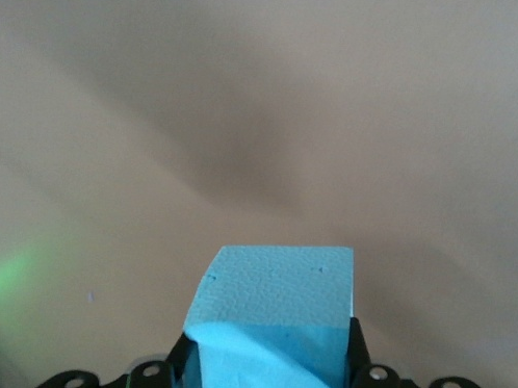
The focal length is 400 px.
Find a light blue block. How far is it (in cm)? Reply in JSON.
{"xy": [270, 312], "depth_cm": 13.6}
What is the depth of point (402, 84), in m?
0.239
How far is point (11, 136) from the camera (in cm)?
32.4
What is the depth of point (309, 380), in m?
0.133
